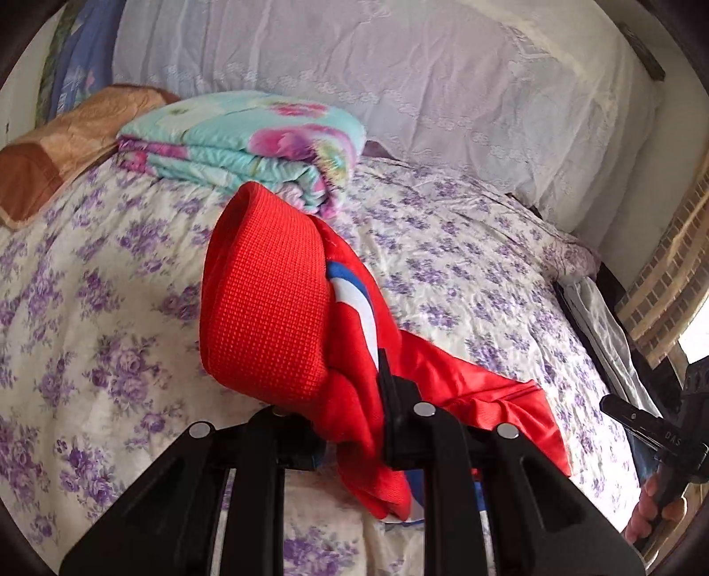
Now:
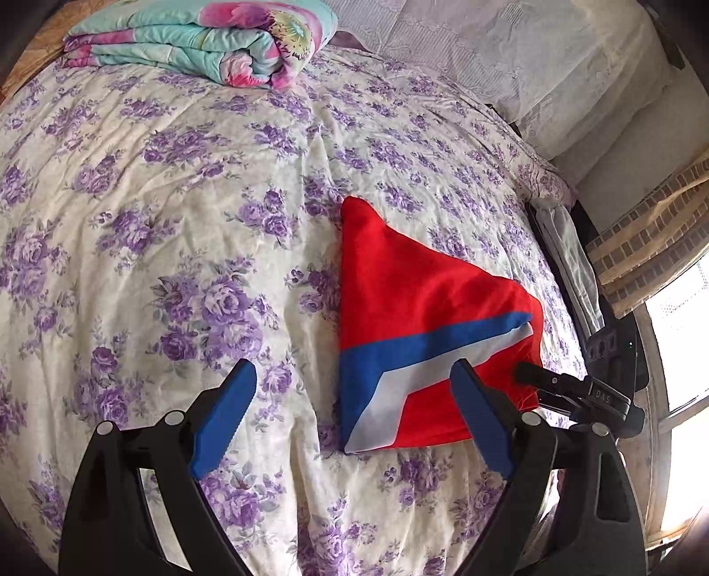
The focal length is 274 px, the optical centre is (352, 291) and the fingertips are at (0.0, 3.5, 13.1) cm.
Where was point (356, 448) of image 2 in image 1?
[413, 518]
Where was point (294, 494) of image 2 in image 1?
[365, 555]
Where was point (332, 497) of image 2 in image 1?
[393, 557]
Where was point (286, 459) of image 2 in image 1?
[360, 531]
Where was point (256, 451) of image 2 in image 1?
[340, 524]
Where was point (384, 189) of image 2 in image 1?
[426, 310]
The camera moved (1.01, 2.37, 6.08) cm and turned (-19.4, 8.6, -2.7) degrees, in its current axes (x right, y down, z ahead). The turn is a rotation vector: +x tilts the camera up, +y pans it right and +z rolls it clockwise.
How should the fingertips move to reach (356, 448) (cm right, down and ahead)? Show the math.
Same point in image 1: (413, 518)
Lens distortion: too large to triangulate
Depth by eye ≈ 14.6 cm
Right of the camera ≈ 0.3 cm
Down from the camera ≈ 9.6 cm
From the fingertips = (right, down, depth) - fingertips = (0.3, 9.6, 14.6) - (0.0, 3.5, 13.1) = (0.3, 6.1, 1.5) cm
If I closed now, would that point be between the fingertips? no
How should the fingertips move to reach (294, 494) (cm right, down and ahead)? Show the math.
Same point in image 1: (365, 555)
Lens distortion: too large to triangulate
Depth by eye ≈ 11.3 cm
Right of the camera ≈ -3.1 cm
Down from the camera ≈ 10.8 cm
From the fingertips = (right, down, depth) - fingertips = (-3.1, 10.8, 11.3) - (0.0, 3.5, 13.1) = (-3.1, 7.3, -1.8) cm
If I closed now, would that point be between the fingertips? no
